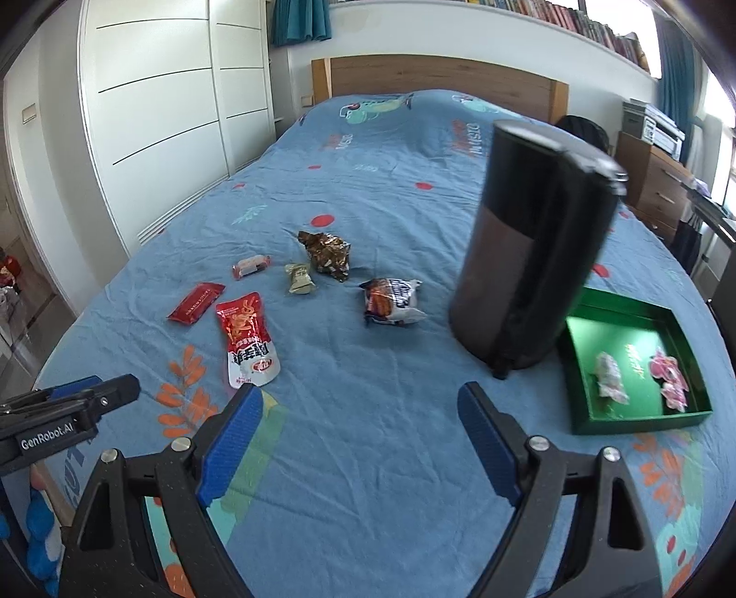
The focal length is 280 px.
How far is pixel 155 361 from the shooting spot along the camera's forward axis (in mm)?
293

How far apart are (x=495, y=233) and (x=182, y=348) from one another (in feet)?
1.22

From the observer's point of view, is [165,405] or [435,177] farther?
[435,177]

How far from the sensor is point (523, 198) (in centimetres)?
17.6

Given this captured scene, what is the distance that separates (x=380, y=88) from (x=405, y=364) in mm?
1696

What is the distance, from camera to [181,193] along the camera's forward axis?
0.96 m

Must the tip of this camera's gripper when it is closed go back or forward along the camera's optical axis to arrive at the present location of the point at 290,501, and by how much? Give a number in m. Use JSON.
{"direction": "forward", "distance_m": 0.060}

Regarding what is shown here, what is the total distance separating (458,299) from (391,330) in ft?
0.28

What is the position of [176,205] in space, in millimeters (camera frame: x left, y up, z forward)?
(774, 434, 961)

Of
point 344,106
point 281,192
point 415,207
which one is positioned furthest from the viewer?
point 344,106

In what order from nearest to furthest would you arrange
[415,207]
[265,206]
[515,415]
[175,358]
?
[515,415], [175,358], [415,207], [265,206]

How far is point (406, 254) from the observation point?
0.42 m

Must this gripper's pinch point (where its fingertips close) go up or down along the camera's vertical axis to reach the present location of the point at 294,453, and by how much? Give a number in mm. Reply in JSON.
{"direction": "down", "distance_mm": 91}

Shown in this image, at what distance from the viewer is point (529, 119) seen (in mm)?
860

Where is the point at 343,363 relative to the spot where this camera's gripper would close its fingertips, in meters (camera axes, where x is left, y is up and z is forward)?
(0.017, -0.020, 0.160)

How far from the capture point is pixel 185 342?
315 millimetres

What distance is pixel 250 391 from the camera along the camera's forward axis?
10.4 centimetres

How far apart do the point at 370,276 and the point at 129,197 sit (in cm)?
96.9

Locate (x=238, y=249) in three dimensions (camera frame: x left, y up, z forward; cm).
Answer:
(21.1, 10.2, 45.6)

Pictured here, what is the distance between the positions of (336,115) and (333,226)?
3.333 feet

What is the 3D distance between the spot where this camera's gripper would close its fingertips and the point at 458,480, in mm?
148

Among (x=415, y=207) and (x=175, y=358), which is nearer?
(x=175, y=358)

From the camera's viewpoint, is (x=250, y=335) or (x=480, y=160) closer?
(x=250, y=335)

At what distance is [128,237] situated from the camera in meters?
0.75

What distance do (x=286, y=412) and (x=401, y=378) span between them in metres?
0.12

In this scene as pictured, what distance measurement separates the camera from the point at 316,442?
23.0cm

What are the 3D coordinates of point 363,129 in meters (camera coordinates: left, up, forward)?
(-0.017, 0.781, 1.066)
